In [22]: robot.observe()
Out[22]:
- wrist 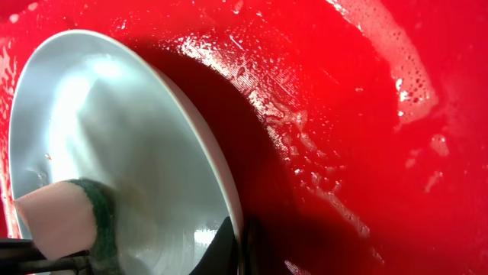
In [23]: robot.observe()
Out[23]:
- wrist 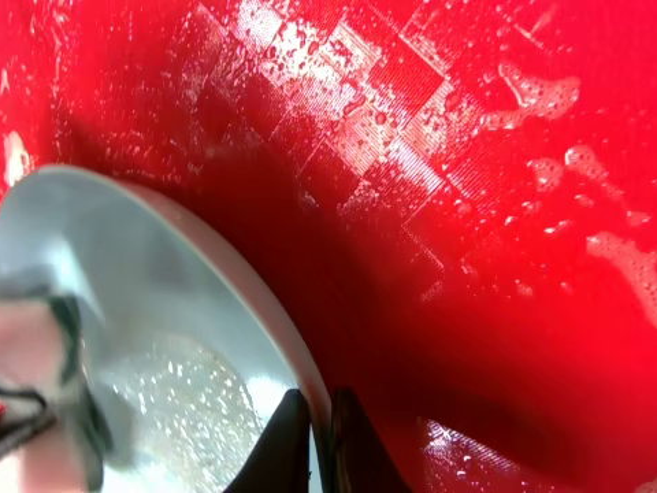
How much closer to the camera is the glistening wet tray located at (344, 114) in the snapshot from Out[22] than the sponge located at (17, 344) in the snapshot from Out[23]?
0.086 m
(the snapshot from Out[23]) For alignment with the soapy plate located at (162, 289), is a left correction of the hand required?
yes
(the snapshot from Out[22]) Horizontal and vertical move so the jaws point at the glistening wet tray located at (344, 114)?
right by 0.031 m, up by 0.046 m
